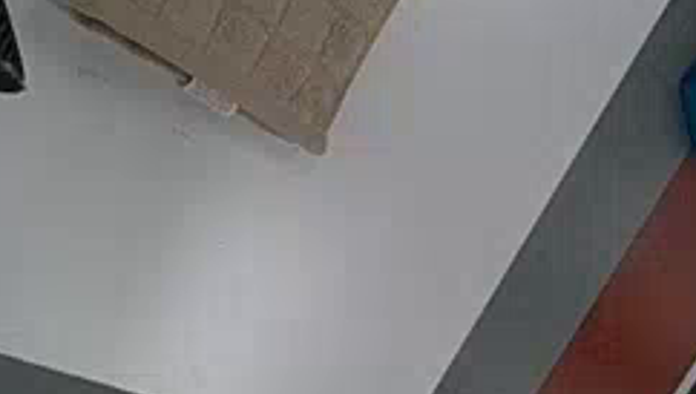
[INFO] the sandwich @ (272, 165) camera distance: not in view
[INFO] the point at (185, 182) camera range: 313 millimetres
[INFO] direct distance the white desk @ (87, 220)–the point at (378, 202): 172 millimetres
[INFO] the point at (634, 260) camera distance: 2116 millimetres
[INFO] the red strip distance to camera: 2161 millimetres
